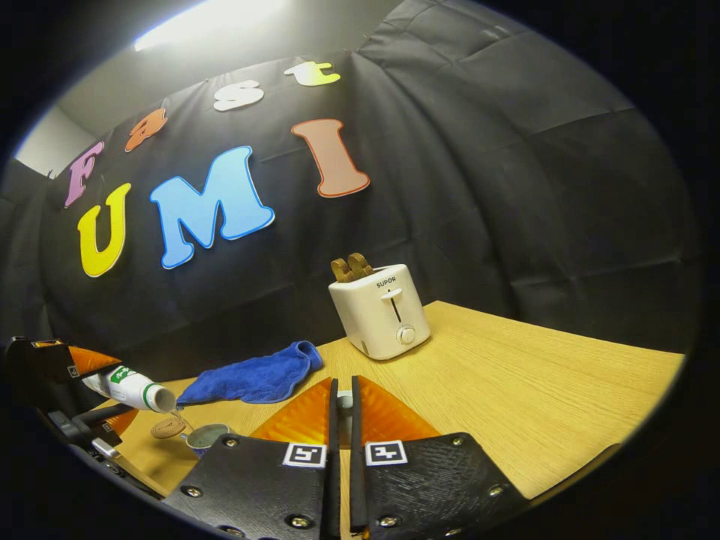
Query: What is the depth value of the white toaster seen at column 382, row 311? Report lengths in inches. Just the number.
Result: 14.5
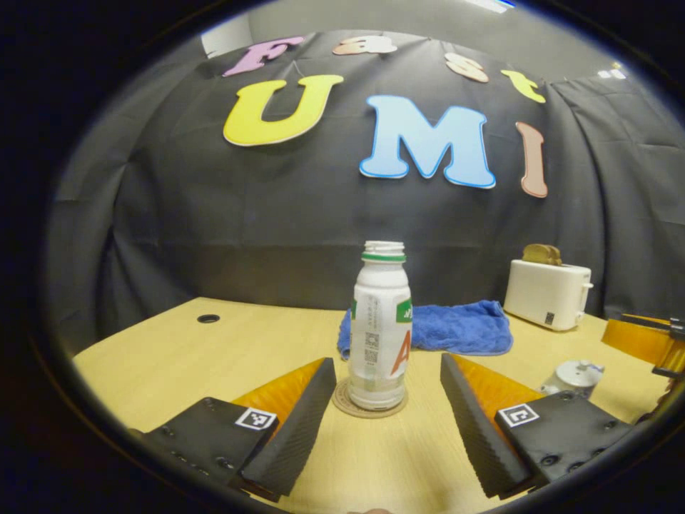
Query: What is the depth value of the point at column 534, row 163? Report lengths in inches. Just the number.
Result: 19.2
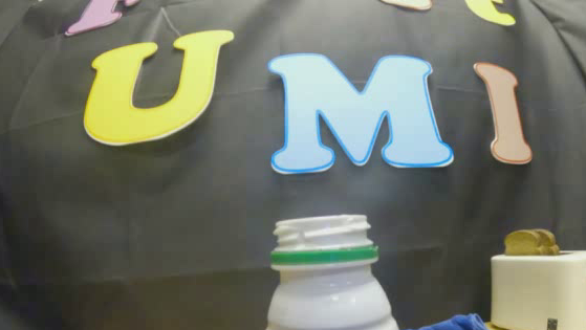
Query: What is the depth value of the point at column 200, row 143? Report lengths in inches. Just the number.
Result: 25.5
